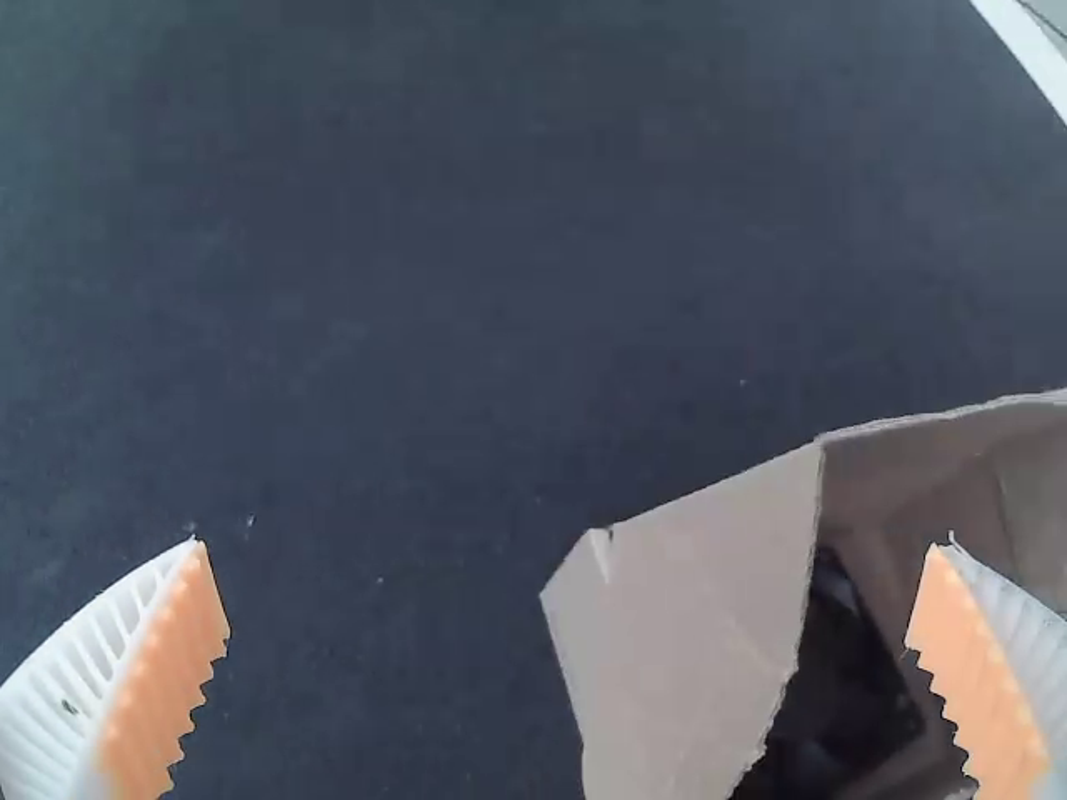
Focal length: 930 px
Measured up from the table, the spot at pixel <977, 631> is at 26 centimeters.
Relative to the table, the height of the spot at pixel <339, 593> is 0 centimeters.
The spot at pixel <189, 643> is 22 centimeters above the table.
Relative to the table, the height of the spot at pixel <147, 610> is 23 centimeters.
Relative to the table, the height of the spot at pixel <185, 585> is 23 centimeters.
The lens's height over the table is 35 centimeters.
